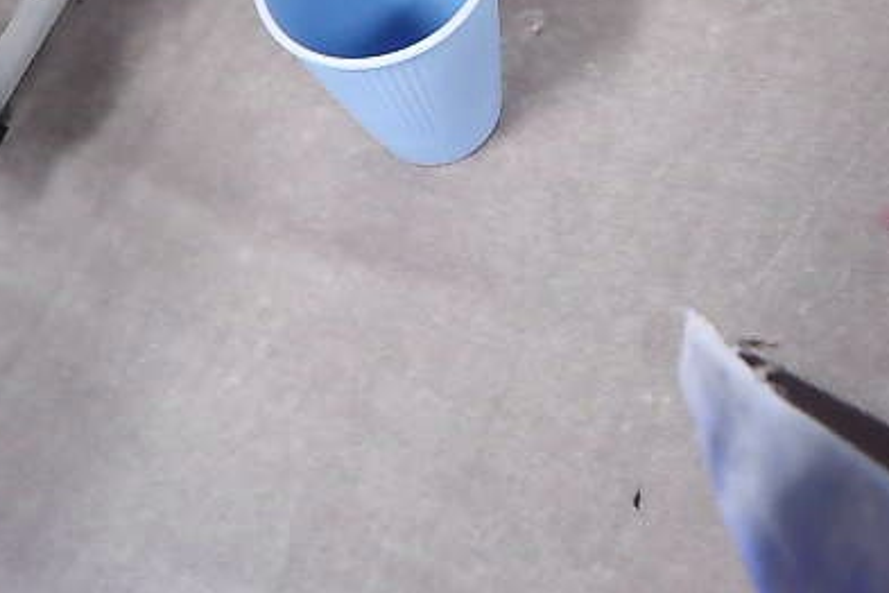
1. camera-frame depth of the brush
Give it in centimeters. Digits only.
50.4
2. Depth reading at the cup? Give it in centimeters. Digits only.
41.1
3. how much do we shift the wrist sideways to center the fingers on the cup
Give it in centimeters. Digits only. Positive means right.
+1.7
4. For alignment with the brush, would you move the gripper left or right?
left
